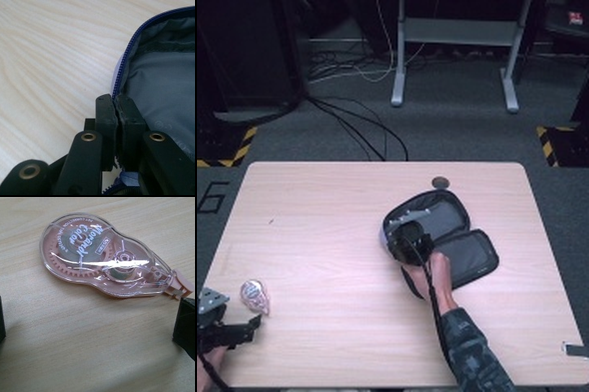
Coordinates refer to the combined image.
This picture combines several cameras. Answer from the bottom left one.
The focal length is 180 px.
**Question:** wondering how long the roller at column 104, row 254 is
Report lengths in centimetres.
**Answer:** Approximately 9.3cm

